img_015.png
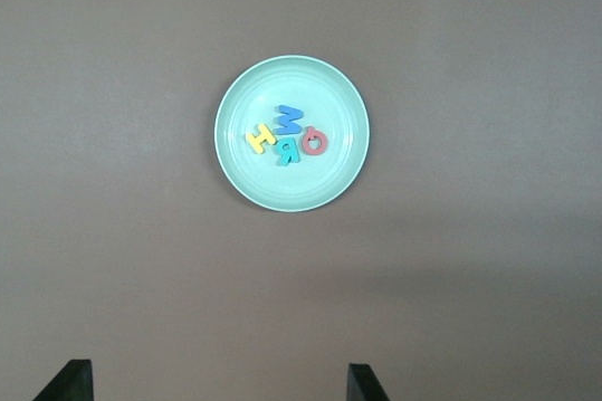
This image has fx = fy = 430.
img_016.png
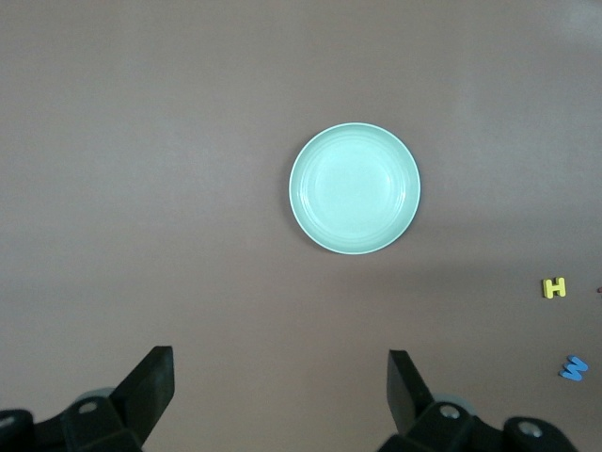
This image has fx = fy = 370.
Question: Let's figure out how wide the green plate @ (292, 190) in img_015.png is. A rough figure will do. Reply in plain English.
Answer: I'd put it at 0.20m.

